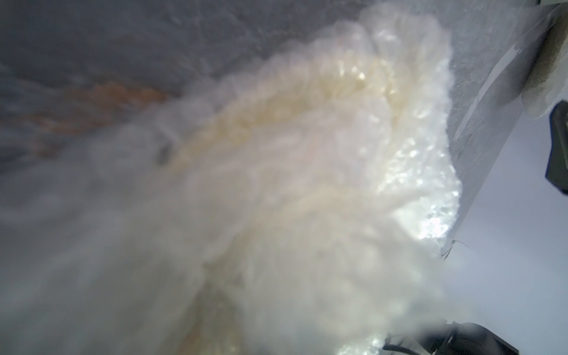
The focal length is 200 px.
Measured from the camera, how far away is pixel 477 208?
1.691 feet

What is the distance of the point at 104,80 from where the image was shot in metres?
0.049

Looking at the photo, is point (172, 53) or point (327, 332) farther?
point (327, 332)

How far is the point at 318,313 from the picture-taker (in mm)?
87

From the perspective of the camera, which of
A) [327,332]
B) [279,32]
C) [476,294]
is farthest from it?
[476,294]

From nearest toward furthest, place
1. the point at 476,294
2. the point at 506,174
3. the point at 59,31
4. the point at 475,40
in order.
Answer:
the point at 59,31, the point at 475,40, the point at 506,174, the point at 476,294

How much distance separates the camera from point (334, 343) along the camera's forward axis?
0.307 ft

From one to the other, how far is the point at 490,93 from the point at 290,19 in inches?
8.82

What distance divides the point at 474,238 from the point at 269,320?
700 mm

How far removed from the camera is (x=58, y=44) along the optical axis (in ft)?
0.139

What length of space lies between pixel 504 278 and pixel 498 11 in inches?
26.28

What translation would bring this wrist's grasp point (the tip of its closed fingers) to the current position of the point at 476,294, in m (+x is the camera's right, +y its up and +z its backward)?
(0.535, -0.261, -0.455)

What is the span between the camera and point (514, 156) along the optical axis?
18.24 inches

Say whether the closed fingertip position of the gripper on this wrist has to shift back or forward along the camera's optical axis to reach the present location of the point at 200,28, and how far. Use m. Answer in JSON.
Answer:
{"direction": "back", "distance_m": 0.041}

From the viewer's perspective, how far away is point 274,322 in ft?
0.218

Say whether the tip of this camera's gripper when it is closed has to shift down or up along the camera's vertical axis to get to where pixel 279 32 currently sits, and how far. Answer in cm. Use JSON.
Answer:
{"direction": "up", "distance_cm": 9.2}

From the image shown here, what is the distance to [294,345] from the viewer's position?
0.285ft

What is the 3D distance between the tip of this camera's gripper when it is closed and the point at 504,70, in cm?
26.0

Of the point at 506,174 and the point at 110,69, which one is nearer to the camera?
the point at 110,69

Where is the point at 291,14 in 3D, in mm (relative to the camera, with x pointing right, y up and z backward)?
(2, 46, -60)

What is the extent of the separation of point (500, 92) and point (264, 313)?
0.973ft

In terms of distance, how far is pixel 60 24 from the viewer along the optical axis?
4.1 cm

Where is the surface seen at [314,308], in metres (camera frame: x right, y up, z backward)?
(0.013, -0.054, -0.086)

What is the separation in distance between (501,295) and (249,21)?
0.814 metres

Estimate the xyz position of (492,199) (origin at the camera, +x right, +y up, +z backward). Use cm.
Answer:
(52.0, -5.8, -49.4)

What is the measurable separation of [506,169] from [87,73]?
71.7 centimetres

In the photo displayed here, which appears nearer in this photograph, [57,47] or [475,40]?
[57,47]
